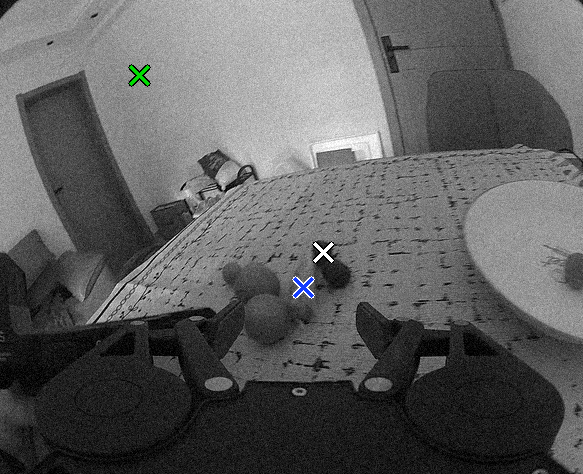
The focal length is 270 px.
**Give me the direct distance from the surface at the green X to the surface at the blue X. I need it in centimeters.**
255.2

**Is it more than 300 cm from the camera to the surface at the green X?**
No

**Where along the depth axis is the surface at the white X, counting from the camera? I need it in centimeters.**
25.6

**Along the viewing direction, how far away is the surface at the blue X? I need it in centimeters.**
20.3

